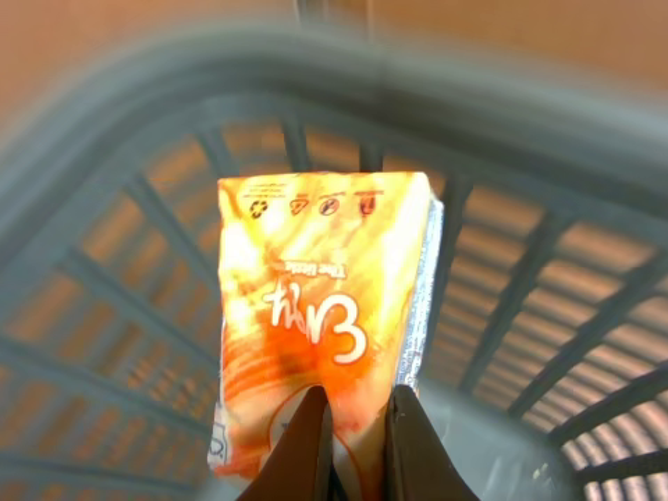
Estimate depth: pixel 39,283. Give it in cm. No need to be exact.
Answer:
16 centimeters
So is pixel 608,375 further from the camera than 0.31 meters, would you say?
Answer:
no
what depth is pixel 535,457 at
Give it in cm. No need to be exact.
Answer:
30 centimeters
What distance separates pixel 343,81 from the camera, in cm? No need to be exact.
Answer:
16 centimeters
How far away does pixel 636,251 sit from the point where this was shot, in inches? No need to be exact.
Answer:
6 inches
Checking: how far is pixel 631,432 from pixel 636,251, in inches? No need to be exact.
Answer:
5 inches
